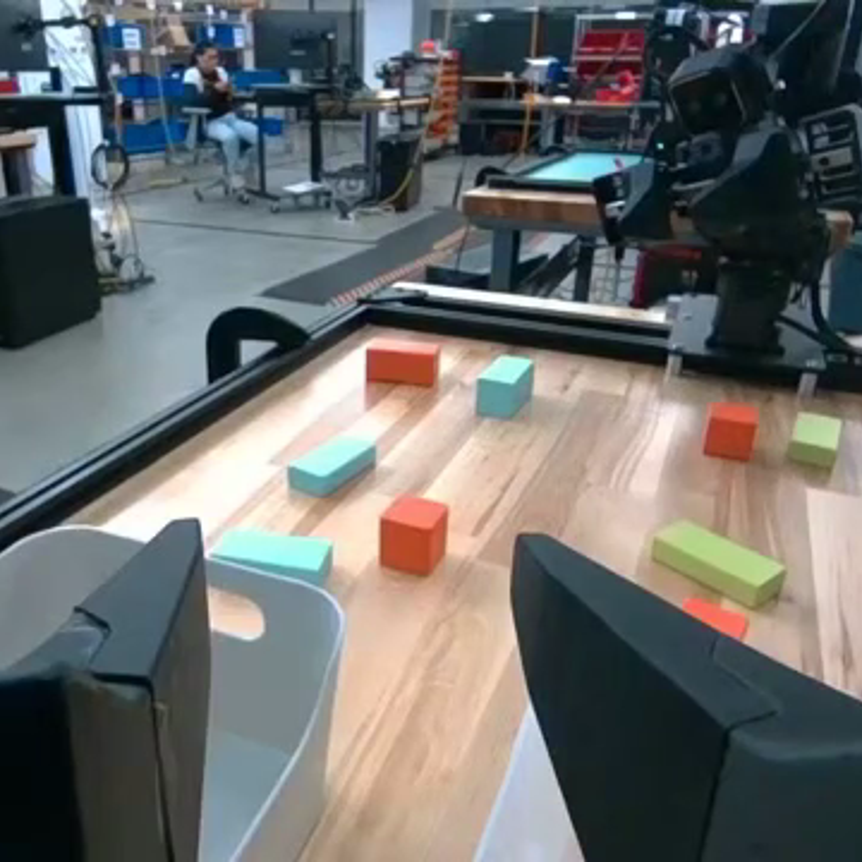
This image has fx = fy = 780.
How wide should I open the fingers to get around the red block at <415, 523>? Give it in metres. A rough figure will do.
0.03 m

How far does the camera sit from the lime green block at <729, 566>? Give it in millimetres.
401 mm

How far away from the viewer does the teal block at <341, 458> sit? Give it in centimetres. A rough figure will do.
51 cm

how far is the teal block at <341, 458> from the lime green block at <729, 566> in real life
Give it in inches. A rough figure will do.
9 in

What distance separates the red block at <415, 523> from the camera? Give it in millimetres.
414 mm

